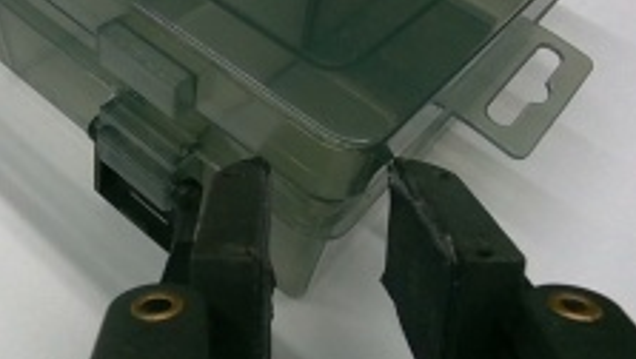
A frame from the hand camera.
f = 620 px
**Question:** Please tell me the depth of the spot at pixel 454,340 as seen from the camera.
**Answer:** Roughly 3.0 in.

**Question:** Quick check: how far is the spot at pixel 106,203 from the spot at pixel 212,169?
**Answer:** About 2.2 in apart.

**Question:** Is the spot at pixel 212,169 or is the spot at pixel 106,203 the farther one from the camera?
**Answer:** The spot at pixel 106,203, it's more distant.

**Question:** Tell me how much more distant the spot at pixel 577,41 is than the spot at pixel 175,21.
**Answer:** Around 4.8 in deeper.

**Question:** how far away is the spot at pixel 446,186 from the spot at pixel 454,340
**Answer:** Roughly 0.9 in.

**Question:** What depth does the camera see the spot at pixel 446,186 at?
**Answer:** Maybe 3.5 in.

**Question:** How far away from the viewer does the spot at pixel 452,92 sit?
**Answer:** Around 4.0 in.

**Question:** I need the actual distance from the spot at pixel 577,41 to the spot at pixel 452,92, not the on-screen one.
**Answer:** Around 5.2 in.

